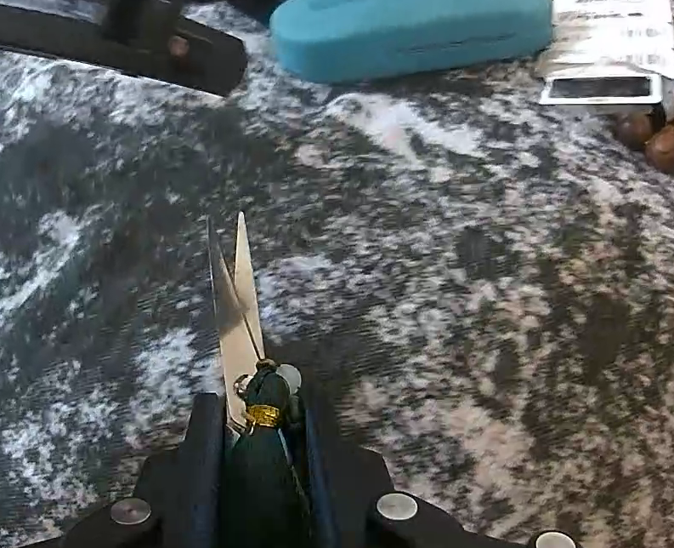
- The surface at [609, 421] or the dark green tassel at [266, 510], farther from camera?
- The surface at [609, 421]
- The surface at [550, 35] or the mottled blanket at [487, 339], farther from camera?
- The surface at [550, 35]
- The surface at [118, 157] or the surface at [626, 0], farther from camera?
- The surface at [626, 0]
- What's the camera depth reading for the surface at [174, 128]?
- About 0.233 m
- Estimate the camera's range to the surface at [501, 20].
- About 0.241 m
